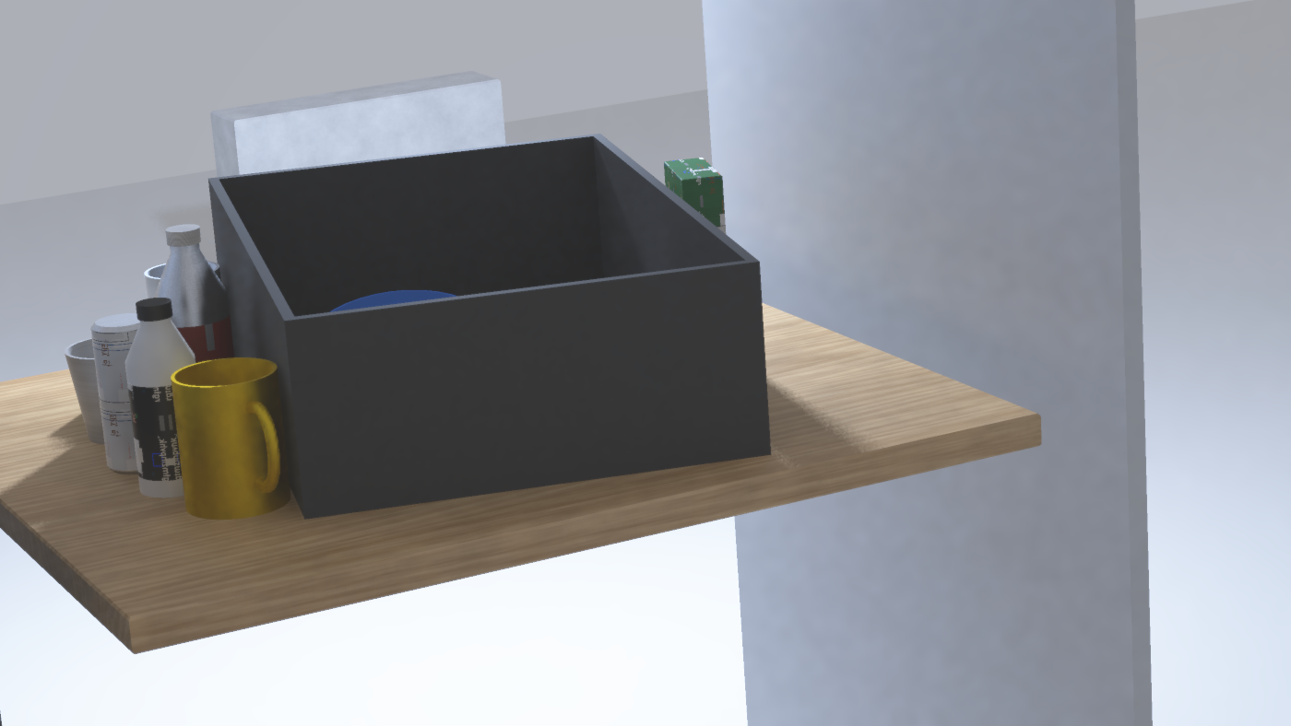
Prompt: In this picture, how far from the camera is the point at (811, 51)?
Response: 10.2 ft

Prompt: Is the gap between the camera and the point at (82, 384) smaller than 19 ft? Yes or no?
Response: Yes

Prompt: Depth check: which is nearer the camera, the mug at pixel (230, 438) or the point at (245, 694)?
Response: The mug at pixel (230, 438)

